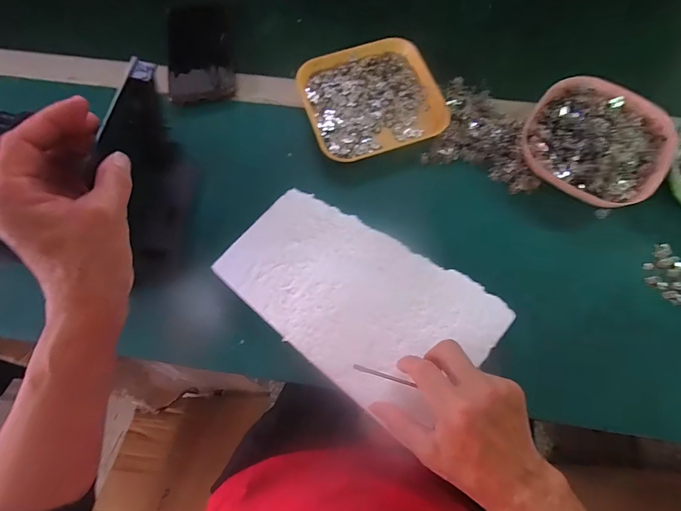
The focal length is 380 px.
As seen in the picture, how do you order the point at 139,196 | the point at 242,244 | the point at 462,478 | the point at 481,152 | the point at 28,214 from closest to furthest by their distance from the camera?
the point at 28,214
the point at 462,478
the point at 139,196
the point at 242,244
the point at 481,152

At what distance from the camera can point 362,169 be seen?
41.6 centimetres

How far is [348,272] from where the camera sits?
363mm

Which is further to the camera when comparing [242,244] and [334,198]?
[334,198]

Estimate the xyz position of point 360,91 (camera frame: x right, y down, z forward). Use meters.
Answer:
(0.023, -0.188, 0.437)

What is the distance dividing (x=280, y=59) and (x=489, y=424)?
1.527 feet

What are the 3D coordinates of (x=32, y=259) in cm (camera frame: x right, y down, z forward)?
(-17.3, 0.2, 21.4)

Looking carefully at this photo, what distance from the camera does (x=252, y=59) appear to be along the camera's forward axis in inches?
18.69

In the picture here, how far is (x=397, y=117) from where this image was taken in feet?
1.411

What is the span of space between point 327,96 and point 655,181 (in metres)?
0.346

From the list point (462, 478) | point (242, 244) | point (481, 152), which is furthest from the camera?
point (481, 152)

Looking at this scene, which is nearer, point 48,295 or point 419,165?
point 48,295

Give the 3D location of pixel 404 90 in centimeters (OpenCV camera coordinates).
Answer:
(7.4, -19.0, 43.8)

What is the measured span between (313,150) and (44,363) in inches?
12.02

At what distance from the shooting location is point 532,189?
0.401 m

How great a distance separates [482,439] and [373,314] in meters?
0.137

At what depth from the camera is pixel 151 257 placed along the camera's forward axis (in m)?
0.363

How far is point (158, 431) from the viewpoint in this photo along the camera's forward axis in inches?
19.01

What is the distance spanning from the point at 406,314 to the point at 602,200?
226mm

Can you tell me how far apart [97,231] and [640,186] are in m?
0.465

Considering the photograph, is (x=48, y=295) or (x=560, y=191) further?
(x=560, y=191)

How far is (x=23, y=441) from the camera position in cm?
22.5

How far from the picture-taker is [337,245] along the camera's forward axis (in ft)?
1.216
